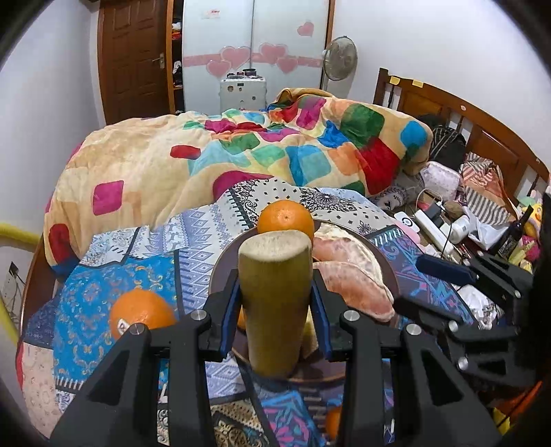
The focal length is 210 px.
Query: State how much farther from the camera point (134, 77) is than point (141, 314).
Result: 139.2 centimeters
Query: State how much farther from the camera point (158, 138) is than point (423, 131).
Result: 10.1 centimeters
Query: State how much farther from the camera point (166, 184) is than point (243, 395).
Result: 28.1 centimeters
Query: Depth to point (423, 176), please.
Result: 75.8 centimeters
Query: Estimate the real-world distance between point (166, 184) and point (423, 176).
Result: 96.5 centimeters
Query: Estimate the distance that separates point (141, 314) and point (243, 395).
Result: 10.8 centimeters
Query: Find the real distance, not the image one, between point (423, 131) and point (134, 77).
Result: 264.1 centimeters
